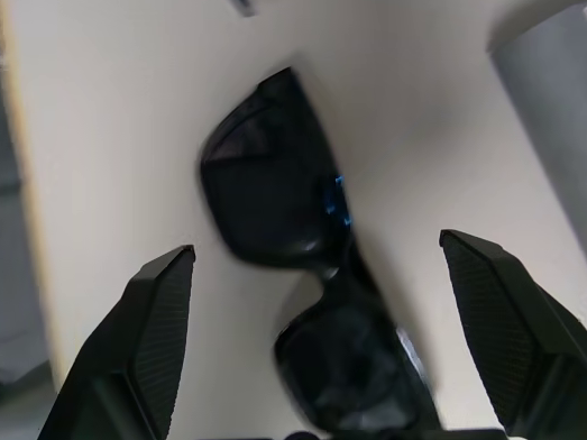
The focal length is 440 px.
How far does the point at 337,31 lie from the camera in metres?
0.179

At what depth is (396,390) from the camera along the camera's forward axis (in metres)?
0.161

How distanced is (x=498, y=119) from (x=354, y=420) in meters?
0.133

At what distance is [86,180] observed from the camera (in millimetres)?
181

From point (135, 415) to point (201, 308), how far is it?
3.85 inches

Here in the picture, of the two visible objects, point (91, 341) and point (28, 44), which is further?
point (28, 44)

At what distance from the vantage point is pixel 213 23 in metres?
0.178

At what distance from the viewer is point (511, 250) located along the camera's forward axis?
18.1 cm

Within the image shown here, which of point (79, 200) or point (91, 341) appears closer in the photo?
point (91, 341)

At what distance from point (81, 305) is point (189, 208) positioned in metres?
0.062

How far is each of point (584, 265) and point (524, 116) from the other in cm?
6.7

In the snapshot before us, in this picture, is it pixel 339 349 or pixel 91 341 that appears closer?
pixel 91 341

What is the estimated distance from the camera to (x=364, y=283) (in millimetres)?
164

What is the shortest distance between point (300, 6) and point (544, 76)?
9.5 cm

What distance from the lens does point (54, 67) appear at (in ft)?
0.586

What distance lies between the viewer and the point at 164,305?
10.2 cm

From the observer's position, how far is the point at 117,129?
180 mm

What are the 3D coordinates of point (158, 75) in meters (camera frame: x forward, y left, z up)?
(0.179, 0.055, 0.059)

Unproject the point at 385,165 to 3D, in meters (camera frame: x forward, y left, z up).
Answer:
(0.180, -0.037, 0.022)

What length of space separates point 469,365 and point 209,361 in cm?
10.9

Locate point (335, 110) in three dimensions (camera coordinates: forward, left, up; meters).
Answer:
(0.180, -0.017, 0.044)
